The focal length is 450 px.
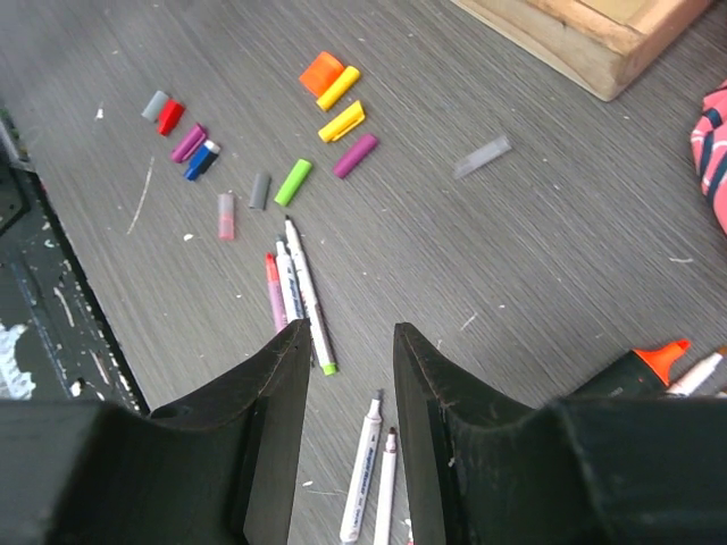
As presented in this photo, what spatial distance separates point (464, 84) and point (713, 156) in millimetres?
169

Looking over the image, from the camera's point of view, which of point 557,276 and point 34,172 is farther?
point 34,172

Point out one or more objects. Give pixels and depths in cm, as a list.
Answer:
- black highlighter (636, 380): 26.1 cm

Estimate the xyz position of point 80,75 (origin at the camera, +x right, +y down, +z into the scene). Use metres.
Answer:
(-0.304, -0.222, 0.484)

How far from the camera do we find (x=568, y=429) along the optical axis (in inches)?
1.33

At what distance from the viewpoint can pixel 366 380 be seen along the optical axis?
331 mm

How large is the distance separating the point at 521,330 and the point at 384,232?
122mm

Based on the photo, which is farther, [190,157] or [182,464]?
[190,157]

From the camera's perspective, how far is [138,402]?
397 millimetres

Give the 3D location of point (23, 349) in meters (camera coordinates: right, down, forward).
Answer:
(-0.339, 0.073, 0.448)

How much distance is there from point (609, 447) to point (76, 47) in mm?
629

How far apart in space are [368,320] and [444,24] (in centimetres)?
24.2

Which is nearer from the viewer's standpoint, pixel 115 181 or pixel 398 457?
pixel 398 457

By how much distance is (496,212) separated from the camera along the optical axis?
0.318m

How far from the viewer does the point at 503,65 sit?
1.087 ft

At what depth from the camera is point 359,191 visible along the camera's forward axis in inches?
13.96

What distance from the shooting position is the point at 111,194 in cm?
44.2

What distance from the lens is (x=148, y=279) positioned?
41.2 cm
